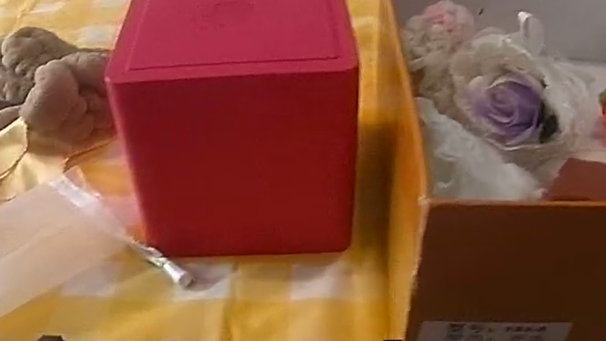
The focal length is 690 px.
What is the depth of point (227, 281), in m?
0.366
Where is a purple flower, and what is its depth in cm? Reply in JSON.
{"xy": [510, 104], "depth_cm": 35.4}
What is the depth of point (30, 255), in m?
0.380
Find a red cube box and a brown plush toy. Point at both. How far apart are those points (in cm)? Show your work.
Red cube box: at (242, 112), depth ≈ 31.7 cm
Brown plush toy: at (34, 85), depth ≈ 47.1 cm
Gap across the image ≈ 14.9 cm
Depth gap = 47.1 − 31.7 = 15.4 cm
Distance = √(gap across the image² + depth gap²) = √(14.9² + 15.4²) = 21.4 cm
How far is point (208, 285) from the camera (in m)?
0.364
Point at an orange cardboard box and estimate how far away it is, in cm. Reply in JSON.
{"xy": [599, 285], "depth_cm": 25.1}
